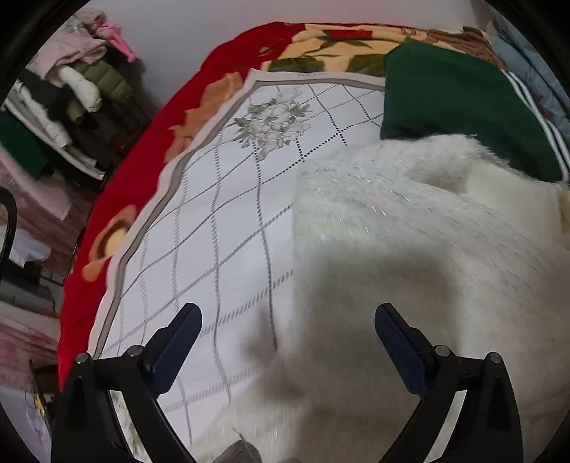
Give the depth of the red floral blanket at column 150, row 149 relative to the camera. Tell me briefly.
Roughly 33.0 centimetres.
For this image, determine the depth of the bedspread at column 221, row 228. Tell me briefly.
22.3 centimetres.
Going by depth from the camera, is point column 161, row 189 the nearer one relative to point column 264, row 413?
nope
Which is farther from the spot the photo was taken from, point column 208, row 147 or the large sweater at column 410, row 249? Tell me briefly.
Point column 208, row 147, I'd say.
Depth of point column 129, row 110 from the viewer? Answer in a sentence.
The depth is 98.0 centimetres.
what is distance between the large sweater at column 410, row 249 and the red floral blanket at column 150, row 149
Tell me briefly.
Estimated: 43.6 centimetres.
